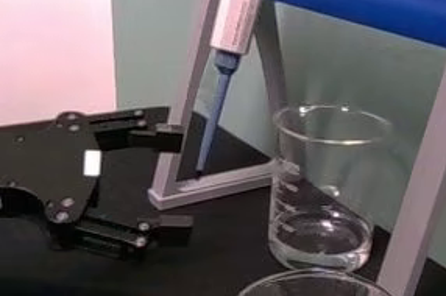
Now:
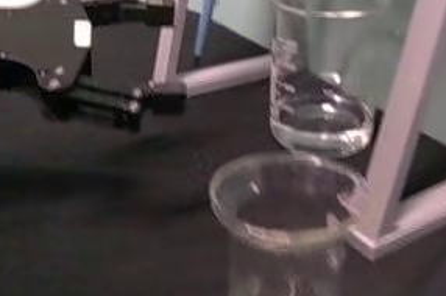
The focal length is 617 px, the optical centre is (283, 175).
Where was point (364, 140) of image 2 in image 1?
[362, 259]
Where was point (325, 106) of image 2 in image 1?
[323, 223]
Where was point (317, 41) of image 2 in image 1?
[319, 166]
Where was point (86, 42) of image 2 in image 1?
[95, 172]
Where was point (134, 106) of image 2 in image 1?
[141, 240]
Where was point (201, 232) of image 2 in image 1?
out of view
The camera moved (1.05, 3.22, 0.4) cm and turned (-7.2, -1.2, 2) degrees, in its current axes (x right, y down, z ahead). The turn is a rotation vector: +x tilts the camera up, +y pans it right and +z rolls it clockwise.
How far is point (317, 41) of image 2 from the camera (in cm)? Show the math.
Same point in image 1: (319, 166)
Lens distortion: small
With the camera's turn undone = (319, 166) rotated by (7.2, 1.2, -2) degrees = (331, 86)
Shift in y = 86 − 41 = 45 px
Pixels from centre = 86 − 175 = -89 px
Depth = (focal length × move down − pixels from centre × move ahead) ÷ shift = (617 × 3.22 − (-89) × 0.4) ÷ 45 = (1986.74 − (-35.6)) ÷ 45 = 2022.34 ÷ 45 = 44.9 cm
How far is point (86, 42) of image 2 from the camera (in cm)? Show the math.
Same point in image 1: (95, 172)
Lens distortion: small
With the camera's turn undone = (95, 172) rotated by (7.2, 1.2, -2) degrees = (106, 101)
Shift in y = 101 − 42 = 59 px
Pixels from centre = 101 − 175 = -74 px
Depth = (focal length × move down − pixels from centre × move ahead) ÷ shift = (617 × 3.22 − (-74) × 0.4) ÷ 59 = (1986.74 − (-29.6)) ÷ 59 = 2016.34 ÷ 59 = 34.2 cm
